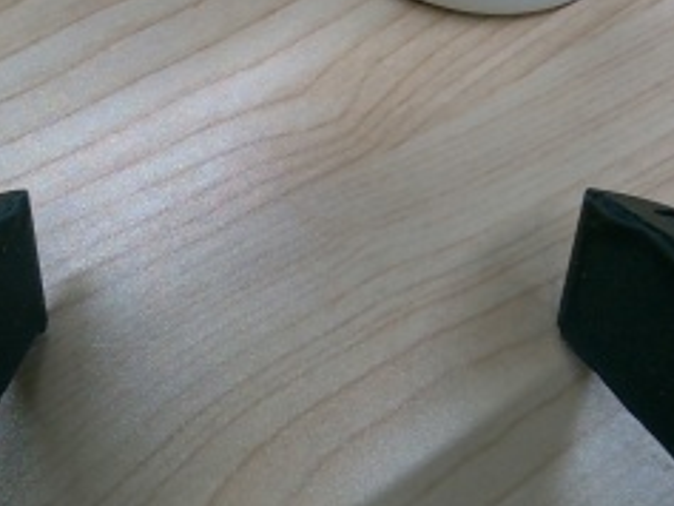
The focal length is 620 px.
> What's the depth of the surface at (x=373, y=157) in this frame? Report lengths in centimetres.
11.1 cm.
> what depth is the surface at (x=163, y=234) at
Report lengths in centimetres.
10.0 cm.
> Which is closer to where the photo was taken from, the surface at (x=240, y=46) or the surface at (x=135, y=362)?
The surface at (x=135, y=362).
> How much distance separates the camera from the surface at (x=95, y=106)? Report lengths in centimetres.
10.8 cm.
